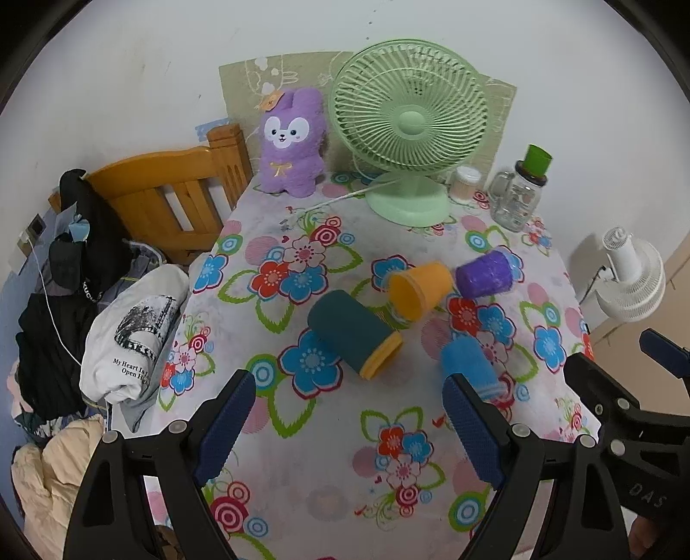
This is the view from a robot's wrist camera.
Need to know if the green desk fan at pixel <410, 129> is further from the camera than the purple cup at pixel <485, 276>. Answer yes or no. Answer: No
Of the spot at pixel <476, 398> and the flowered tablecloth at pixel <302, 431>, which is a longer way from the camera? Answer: The flowered tablecloth at pixel <302, 431>
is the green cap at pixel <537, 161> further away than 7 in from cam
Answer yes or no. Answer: Yes
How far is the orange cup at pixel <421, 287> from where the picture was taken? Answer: 12 in
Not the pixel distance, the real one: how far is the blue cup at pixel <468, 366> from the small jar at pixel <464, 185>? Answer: 15 in
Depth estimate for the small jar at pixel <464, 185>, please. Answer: 19 in
